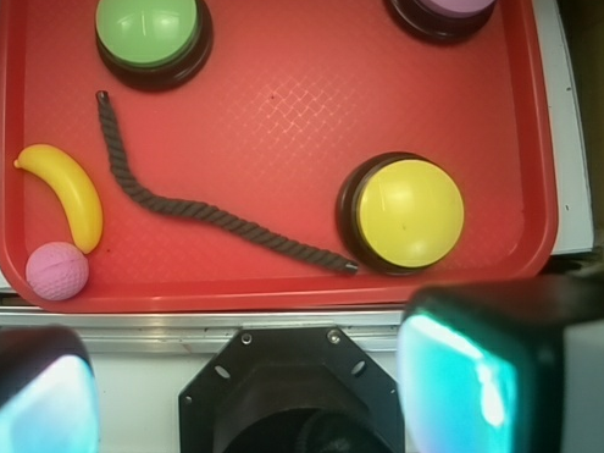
Point to a red tray. Answer in JSON.
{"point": [283, 115]}
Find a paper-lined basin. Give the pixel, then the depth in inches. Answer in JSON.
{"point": null, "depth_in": null}
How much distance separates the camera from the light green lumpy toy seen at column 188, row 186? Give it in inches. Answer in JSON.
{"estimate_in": null}
